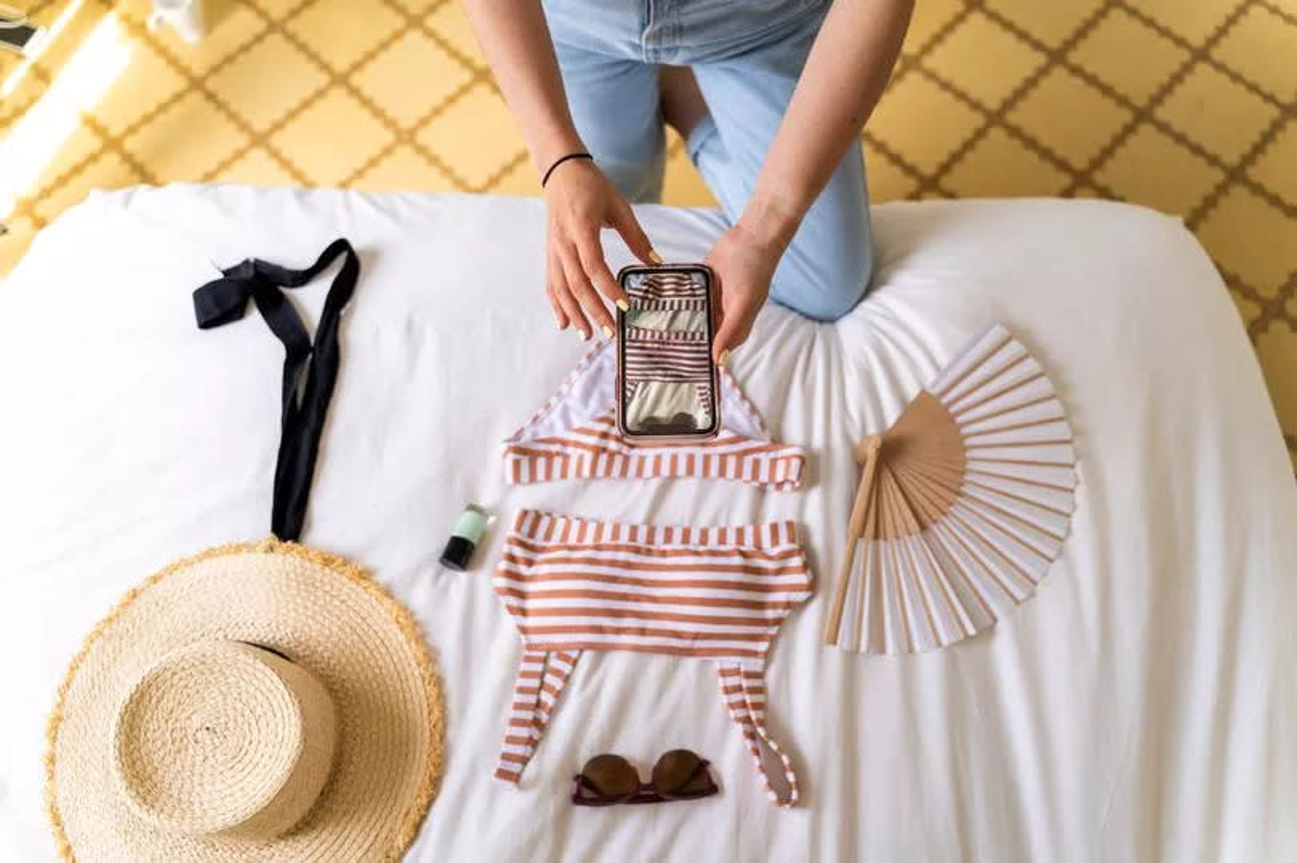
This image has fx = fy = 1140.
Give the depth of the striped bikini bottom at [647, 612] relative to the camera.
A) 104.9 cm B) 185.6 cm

A)

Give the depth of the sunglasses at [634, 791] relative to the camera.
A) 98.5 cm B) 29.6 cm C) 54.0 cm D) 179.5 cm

A)

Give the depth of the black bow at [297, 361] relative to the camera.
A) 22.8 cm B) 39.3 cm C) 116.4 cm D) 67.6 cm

C)

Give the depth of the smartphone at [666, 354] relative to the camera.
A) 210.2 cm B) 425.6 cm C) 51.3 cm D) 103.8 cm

D)

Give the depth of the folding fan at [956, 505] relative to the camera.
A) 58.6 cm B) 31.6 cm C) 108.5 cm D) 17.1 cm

C)

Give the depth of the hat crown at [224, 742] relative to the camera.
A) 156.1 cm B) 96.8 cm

B)

